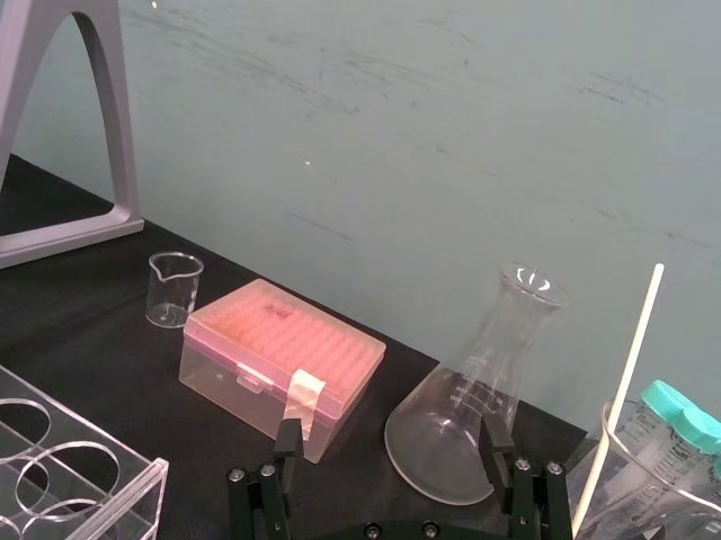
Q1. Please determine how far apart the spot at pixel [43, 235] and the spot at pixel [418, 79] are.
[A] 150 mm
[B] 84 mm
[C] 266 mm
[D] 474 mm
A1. D

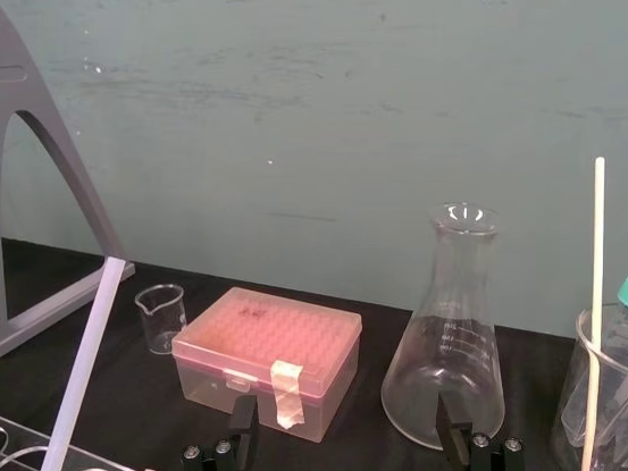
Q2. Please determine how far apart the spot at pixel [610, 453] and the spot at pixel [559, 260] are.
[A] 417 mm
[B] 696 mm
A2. A

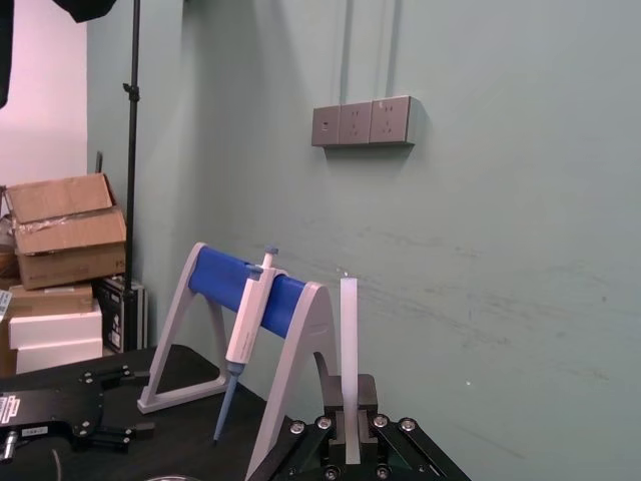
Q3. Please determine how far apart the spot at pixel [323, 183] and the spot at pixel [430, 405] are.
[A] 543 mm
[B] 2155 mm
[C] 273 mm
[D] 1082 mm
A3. A

